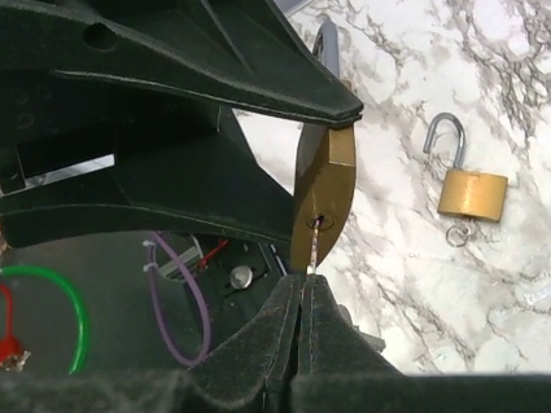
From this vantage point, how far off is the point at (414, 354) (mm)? 513 millimeters
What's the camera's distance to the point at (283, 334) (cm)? 9.7 centimeters
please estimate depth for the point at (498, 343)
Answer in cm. 48.2 centimeters
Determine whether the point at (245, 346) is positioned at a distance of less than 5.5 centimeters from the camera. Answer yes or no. No
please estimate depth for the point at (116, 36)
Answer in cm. 15.5 centimeters
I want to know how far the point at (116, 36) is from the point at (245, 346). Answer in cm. 10.6 centimeters
